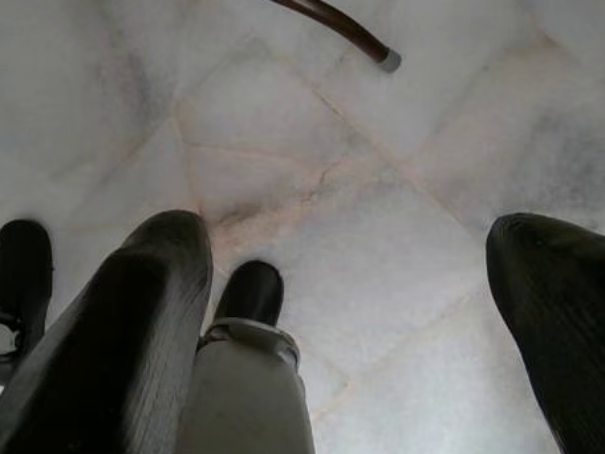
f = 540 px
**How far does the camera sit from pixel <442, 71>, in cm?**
It's 66.0 centimeters away.

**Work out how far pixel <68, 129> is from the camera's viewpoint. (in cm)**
Maybe 64.6 centimeters.

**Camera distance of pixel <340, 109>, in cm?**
Pixel <340, 109> sits about 65.4 centimeters away.

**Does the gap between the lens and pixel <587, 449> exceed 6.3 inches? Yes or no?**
No

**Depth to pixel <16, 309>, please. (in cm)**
It's 58.5 centimeters away.

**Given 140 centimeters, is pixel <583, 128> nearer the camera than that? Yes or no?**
Yes

